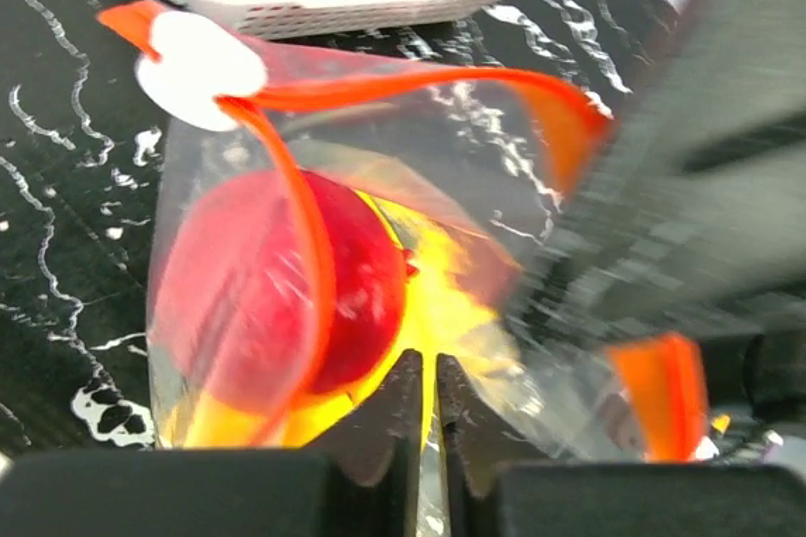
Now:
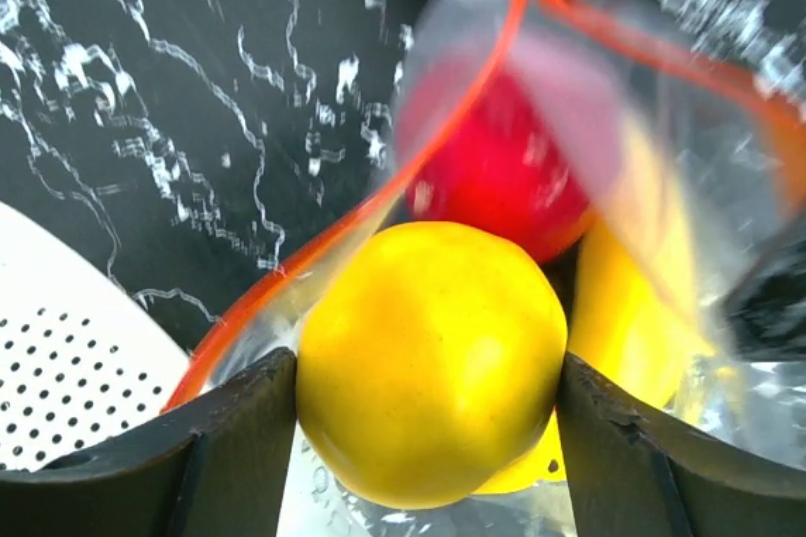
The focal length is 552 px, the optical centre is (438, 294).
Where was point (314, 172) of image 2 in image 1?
[115, 238]
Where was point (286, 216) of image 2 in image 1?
[83, 286]
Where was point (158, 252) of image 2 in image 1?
out of view
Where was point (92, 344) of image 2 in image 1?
out of view
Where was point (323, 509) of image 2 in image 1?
out of view
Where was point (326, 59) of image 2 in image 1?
[122, 125]
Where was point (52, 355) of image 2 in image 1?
out of view
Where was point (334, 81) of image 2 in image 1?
[133, 146]
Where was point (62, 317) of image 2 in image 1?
out of view
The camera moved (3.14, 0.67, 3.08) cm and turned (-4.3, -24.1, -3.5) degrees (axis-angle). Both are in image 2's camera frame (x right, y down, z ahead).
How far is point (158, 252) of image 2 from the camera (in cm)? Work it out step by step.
Match in image 1: out of view, so can't triangulate
Depth by eye ≈ 29.7 cm
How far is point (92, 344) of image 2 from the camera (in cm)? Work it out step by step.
Match in image 1: out of view, so can't triangulate
Depth by eye ≈ 29.1 cm
